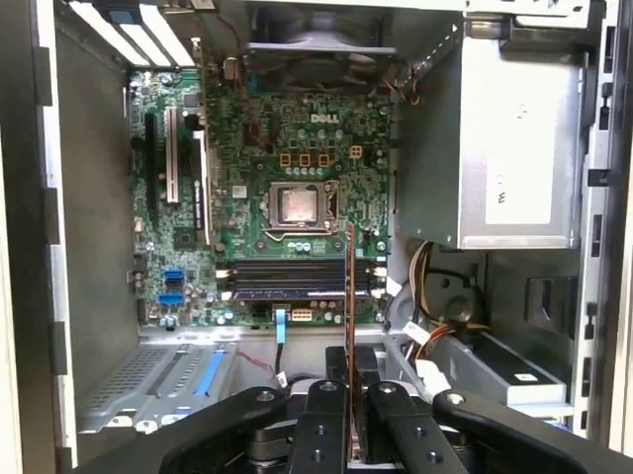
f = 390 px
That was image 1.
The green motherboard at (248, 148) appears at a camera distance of 37.1 cm.
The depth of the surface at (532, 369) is 28.3 cm.
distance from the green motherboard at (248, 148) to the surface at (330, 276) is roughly 14.6 cm
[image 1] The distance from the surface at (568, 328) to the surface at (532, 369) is 4.6 cm.
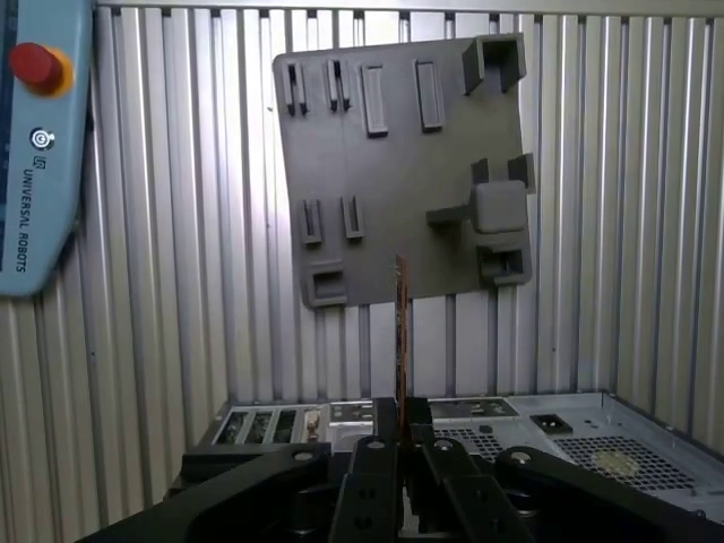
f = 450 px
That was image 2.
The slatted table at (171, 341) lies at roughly 38.3 cm from the camera.
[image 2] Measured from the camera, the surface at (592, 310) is 41.2 cm away.
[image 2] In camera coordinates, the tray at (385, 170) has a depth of 38.0 cm.
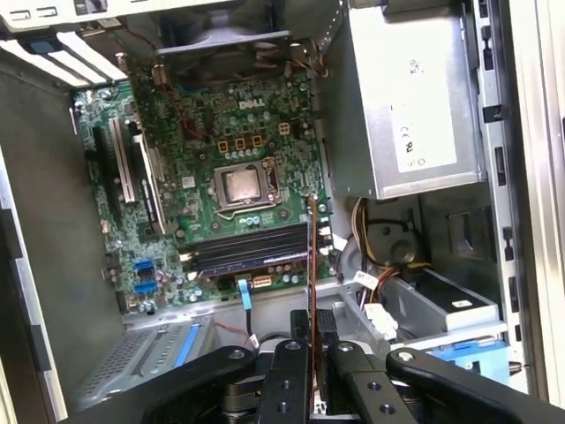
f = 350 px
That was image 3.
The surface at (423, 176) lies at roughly 24.4 cm from the camera.
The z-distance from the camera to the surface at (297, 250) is 37.8 cm.
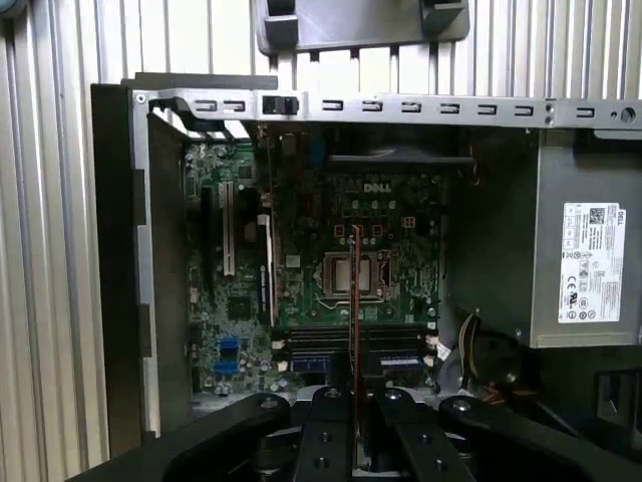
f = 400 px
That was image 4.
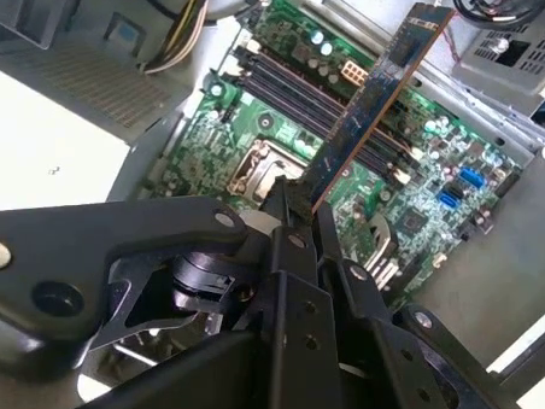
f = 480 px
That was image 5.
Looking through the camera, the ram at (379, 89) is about 14.9 cm away.
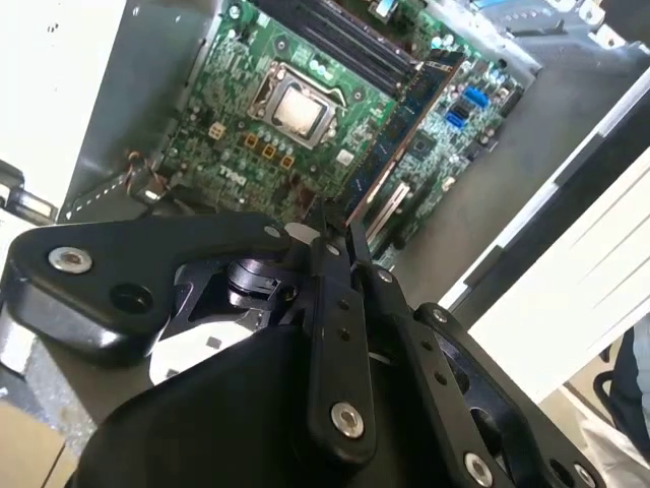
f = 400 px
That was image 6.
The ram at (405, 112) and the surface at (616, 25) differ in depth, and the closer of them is the ram at (405, 112).
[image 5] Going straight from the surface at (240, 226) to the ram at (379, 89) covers 6.7 cm.
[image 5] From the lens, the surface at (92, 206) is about 9.0 cm away.
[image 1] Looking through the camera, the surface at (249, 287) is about 37.7 cm away.
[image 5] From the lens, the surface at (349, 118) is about 15.9 cm away.
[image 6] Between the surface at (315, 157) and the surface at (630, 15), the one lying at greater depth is the surface at (315, 157).
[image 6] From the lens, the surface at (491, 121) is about 35.1 cm away.
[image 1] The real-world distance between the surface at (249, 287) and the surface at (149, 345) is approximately 11.7 cm.
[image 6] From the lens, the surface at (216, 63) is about 33.8 cm away.
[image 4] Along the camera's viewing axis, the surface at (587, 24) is 39.3 cm out.
